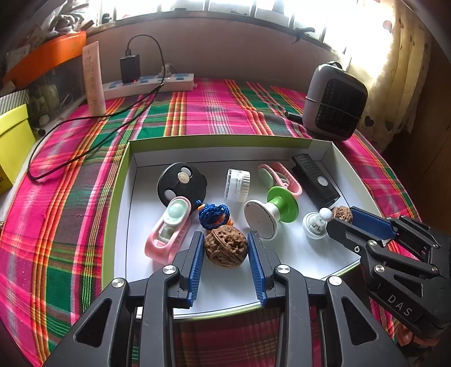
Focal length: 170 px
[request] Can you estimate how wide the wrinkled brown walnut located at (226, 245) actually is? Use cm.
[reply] About 2.9 cm
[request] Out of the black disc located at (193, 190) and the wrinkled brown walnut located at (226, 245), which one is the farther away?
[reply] The black disc
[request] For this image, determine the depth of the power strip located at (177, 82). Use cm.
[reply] About 30.7 cm
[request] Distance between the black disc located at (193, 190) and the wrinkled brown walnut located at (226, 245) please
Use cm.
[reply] About 5.4 cm
